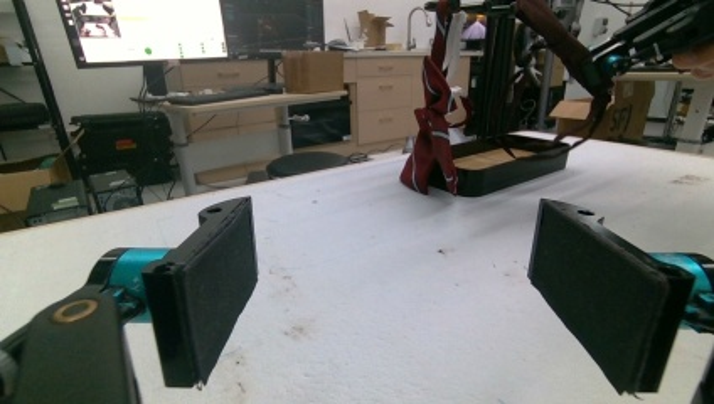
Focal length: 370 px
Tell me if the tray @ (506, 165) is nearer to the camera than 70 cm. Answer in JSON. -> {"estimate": true}
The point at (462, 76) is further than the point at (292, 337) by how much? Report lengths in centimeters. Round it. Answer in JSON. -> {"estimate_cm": 335}
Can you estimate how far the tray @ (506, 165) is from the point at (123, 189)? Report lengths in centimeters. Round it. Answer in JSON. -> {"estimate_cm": 152}
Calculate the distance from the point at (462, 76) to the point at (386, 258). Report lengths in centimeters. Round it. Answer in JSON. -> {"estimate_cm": 365}
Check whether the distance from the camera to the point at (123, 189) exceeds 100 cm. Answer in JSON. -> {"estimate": true}
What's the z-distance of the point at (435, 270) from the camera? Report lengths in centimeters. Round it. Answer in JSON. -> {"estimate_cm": 25}
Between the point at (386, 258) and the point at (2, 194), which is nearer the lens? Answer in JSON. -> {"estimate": "point at (386, 258)"}
